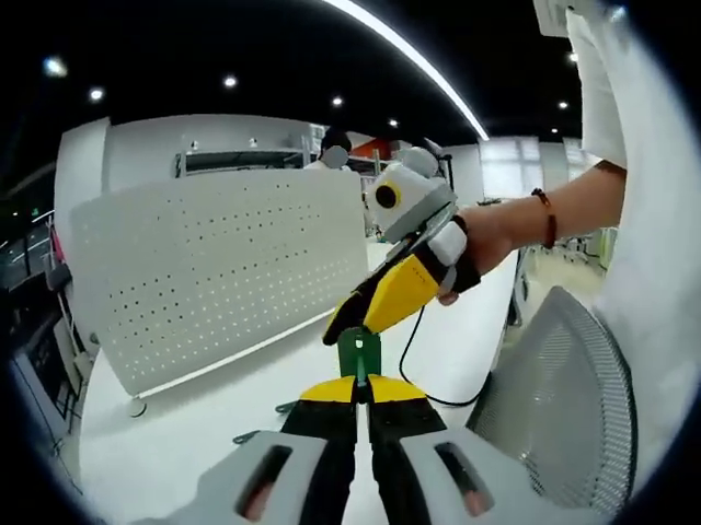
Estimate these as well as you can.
What's the distance to the spot at pixel (231, 228) from the camera position (centimetres)?

roughly 39.1 cm

what is distance of the spot at pixel (527, 356) to the camera
Measure in centimetres.

roughly 22.2 cm

Say the depth of the spot at pixel (471, 167). Measure in centimetres.

roughly 499.7 cm

the camera and the spot at pixel (310, 342) less than 80 cm apart? Yes or no?

yes

Check whether the spot at pixel (544, 178) lies at a greater depth than the spot at pixel (266, 300). Yes or no?

yes

Depth to the spot at pixel (188, 240), please. Measure in centimetres.

roughly 33.1 cm

